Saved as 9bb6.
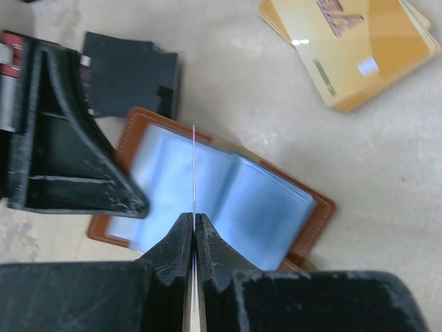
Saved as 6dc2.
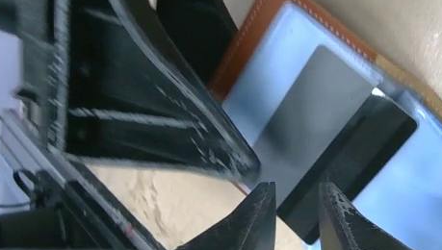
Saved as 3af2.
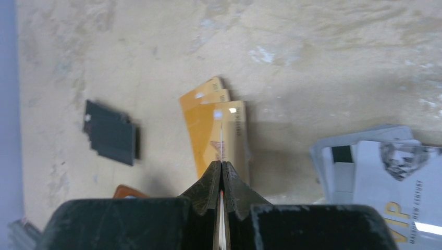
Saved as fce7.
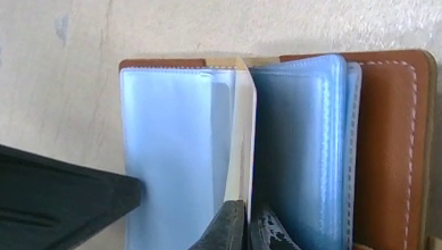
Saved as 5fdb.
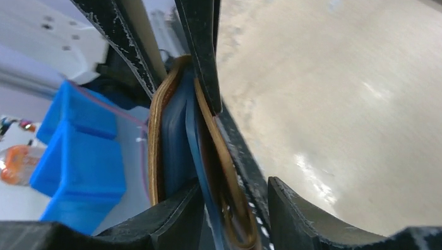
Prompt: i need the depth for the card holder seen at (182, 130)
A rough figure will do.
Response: about 12 cm

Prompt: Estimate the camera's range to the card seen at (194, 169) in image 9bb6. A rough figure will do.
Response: about 20 cm

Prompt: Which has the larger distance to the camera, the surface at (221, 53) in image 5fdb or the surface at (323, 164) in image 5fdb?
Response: the surface at (221, 53) in image 5fdb

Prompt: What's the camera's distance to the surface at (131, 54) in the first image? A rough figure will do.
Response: about 25 cm

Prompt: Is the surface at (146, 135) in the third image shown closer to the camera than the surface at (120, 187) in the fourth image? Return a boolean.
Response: false

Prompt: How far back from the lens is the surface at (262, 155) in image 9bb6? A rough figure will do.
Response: about 22 cm

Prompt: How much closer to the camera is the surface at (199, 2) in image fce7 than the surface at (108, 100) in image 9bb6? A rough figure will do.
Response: 7 cm

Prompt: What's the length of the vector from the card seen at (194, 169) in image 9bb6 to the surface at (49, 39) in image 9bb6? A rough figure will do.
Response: about 27 cm

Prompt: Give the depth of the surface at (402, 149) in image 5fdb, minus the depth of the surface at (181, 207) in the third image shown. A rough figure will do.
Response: 18 cm

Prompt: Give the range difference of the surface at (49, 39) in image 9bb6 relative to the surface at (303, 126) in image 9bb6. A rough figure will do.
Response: about 13 cm

